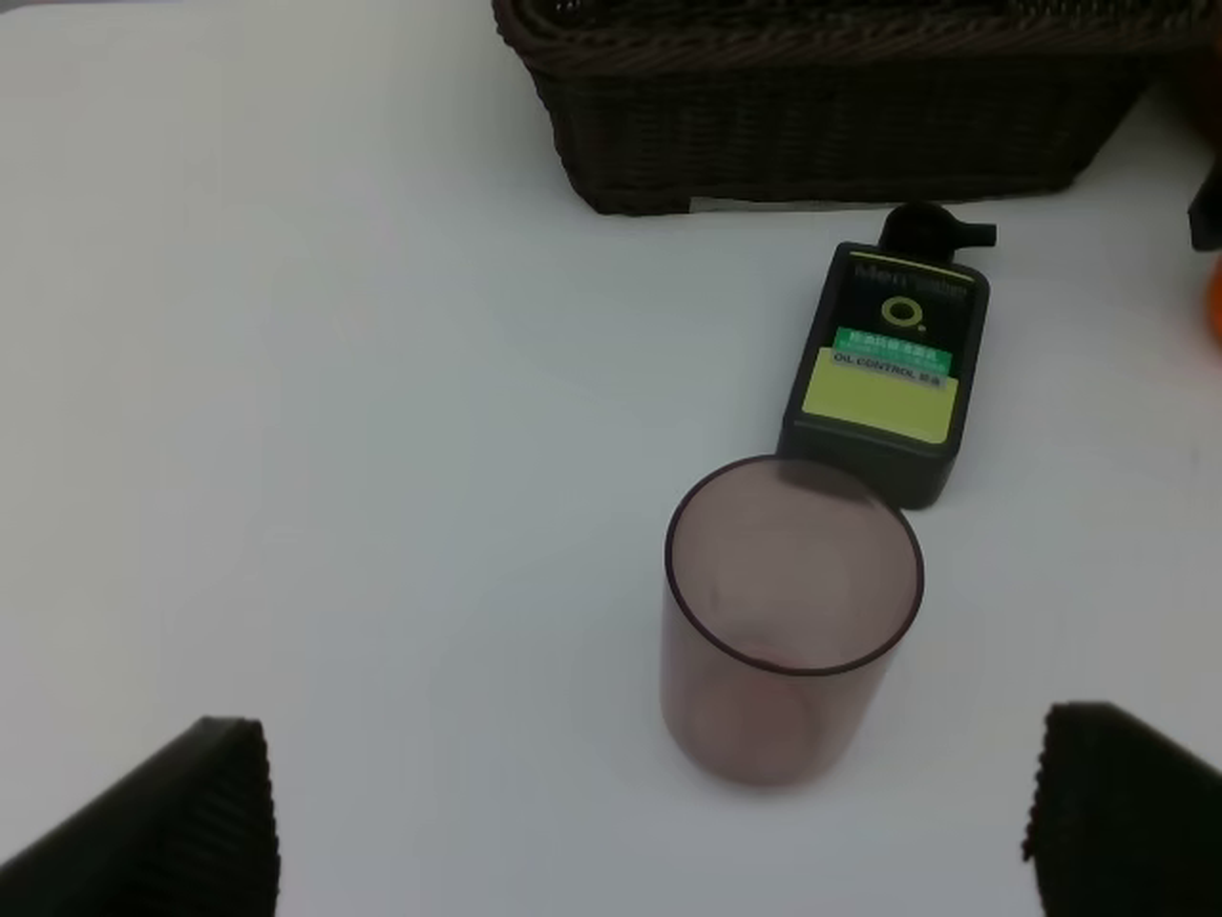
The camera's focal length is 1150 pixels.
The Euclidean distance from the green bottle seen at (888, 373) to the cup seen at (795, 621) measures 10.9 cm.
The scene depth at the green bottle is 43.3 cm.
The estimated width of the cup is 6.3 cm.
